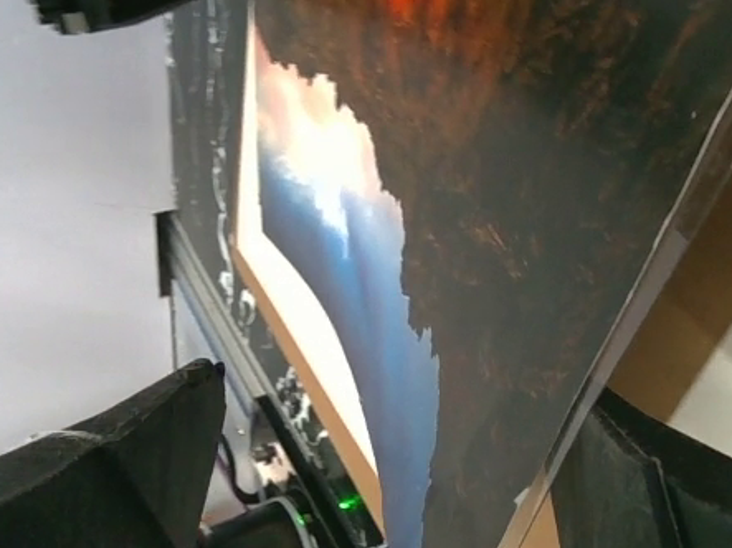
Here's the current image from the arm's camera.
Where along the depth axis is point (133,496), counting from the camera?
[A] 18.1 centimetres
[B] 5.7 centimetres
[C] 10.2 centimetres
[D] 3.2 centimetres
Answer: C
Depth ordering question: point (366,172) in front of point (184,246) relative to the camera?
[A] Yes
[B] No
Answer: A
From the camera, how far is point (341,481)?
[A] 71.1 centimetres
[B] 39.0 centimetres
Answer: B
distance from camera to point (458,51)?
[A] 21.3 centimetres
[B] 38.8 centimetres
[C] 70.8 centimetres
[D] 129.1 centimetres
Answer: A
What is the distance between point (366,172) and point (341,481), measured point to point?
[A] 18.8 centimetres
[B] 12.4 centimetres
Answer: A
Distance of point (437,304) from the lens?
[A] 85.5 centimetres
[B] 13.6 centimetres
[C] 46.3 centimetres
[D] 25.1 centimetres
Answer: D
I'm checking: point (185,271) further than 35 centimetres from the camera?
[A] Yes
[B] No
Answer: A
